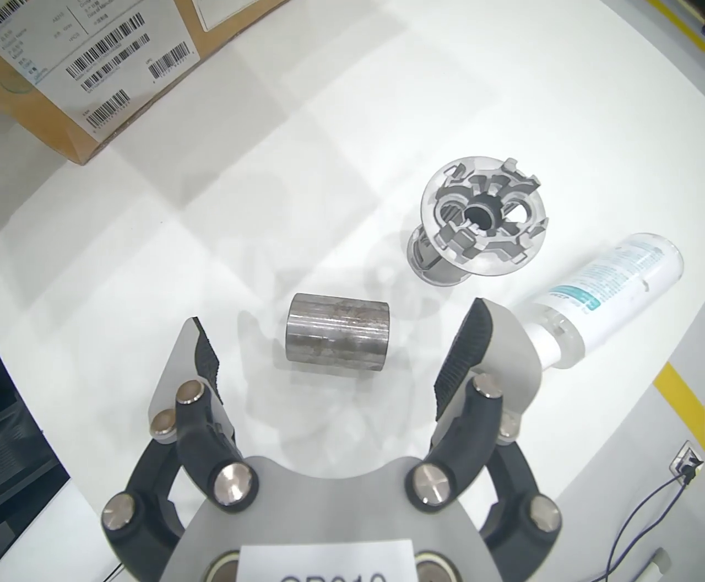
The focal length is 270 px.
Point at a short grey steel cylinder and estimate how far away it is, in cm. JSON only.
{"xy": [343, 332], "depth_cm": 13.1}
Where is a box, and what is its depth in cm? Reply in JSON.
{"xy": [81, 67], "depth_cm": 14.2}
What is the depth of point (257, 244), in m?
0.176
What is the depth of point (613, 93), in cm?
19.2
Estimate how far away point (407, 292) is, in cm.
17.0
